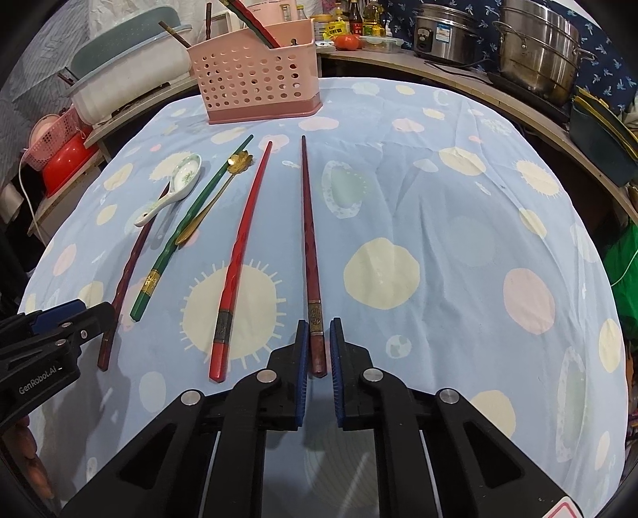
Which is farther away in this picture, the spot at pixel (161, 161) or the spot at pixel (480, 174)?
The spot at pixel (161, 161)
How far off is the spot at pixel (357, 368) from whoever took this picture (inches)? No need to be exact. Spell it out.
Three inches
Depth estimate for the spot at pixel (320, 230), please. In inches, please. No need to be exact. Spell it out.
Seven inches
Figure out whether the spot at pixel (506, 398) or the spot at pixel (229, 232) is nearer the camera.
The spot at pixel (506, 398)
What is the distance between the spot at pixel (480, 174) and the spot at pixel (357, 368), measured point to point (inches)? No need to be exact. Spell it out.
Eight inches
How far from the camera would you say the spot at pixel (320, 252) is (inches)? No need to be exact. Spell it out.
Six inches
Distance of the spot at pixel (229, 232) relative to the spot at pixel (161, 161) (inches)? No need to be exact. Spell it out.
Eight inches
What's the length of the vector from the spot at pixel (320, 230) to the spot at pixel (506, 398) (inches)? No need to be exact. Spell it out.
Six inches
